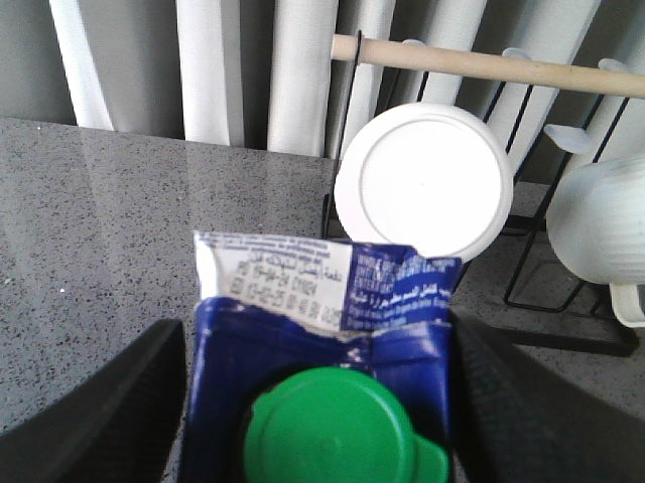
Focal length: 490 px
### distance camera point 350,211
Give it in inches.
10.0 inches

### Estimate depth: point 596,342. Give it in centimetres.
35.5 centimetres

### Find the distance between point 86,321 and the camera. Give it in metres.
0.331 metres

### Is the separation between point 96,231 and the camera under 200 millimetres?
no

